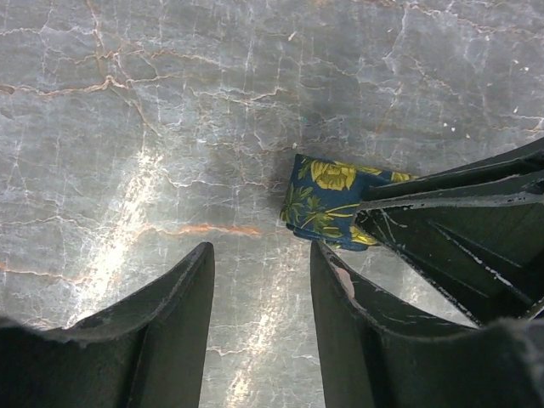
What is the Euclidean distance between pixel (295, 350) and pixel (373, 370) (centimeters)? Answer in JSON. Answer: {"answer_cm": 21.4}
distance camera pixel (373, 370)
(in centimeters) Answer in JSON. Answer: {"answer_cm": 6.1}
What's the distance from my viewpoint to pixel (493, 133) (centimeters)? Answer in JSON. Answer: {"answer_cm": 28.0}
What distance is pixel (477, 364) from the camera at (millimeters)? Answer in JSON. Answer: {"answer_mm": 38}
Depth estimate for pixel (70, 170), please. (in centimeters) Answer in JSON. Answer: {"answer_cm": 22.4}
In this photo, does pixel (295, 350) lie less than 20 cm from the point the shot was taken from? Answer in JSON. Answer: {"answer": false}
